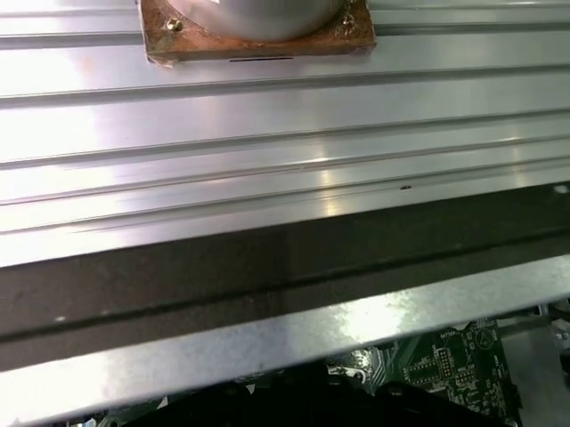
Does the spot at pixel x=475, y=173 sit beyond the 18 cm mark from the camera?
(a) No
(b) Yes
b
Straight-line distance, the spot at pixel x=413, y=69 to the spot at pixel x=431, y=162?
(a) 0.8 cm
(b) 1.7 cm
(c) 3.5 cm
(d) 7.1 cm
d
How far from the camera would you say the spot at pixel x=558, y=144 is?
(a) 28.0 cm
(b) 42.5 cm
a
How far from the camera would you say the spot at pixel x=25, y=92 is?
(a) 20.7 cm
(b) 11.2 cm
a
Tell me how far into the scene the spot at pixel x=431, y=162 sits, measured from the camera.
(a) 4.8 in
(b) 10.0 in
b
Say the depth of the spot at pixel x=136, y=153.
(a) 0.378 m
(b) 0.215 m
b
